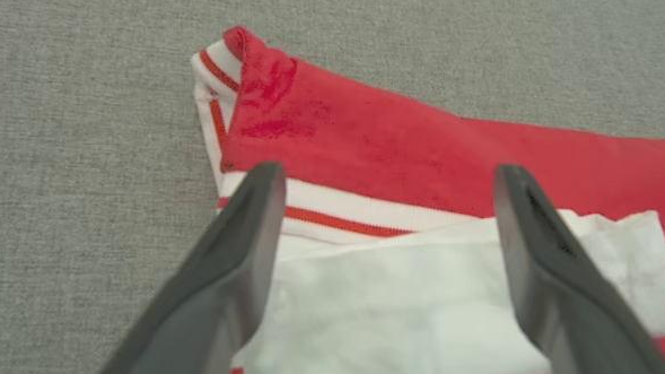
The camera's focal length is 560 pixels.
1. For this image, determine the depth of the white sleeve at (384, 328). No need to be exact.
Looks like 16 cm.
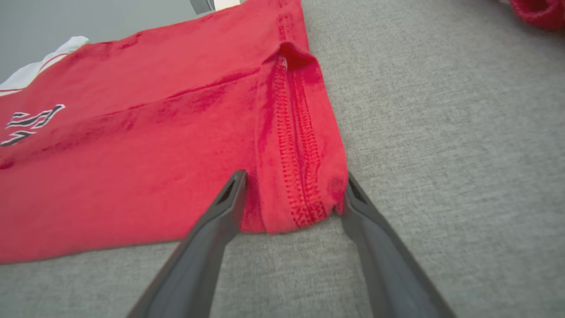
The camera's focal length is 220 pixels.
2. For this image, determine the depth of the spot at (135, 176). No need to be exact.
Looks like 12 cm.
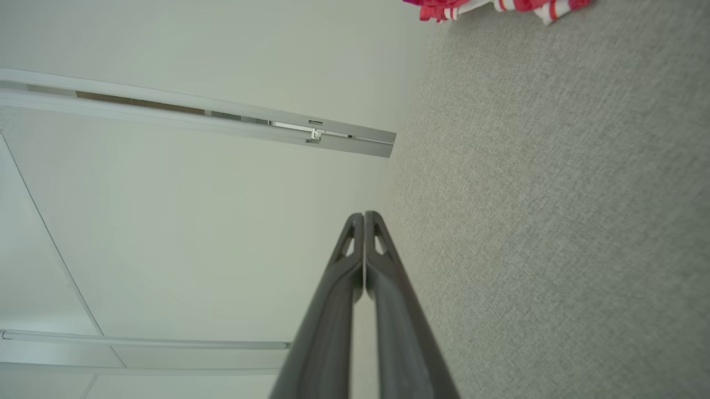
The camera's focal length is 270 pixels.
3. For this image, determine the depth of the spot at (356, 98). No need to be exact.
Looks like 68 cm.
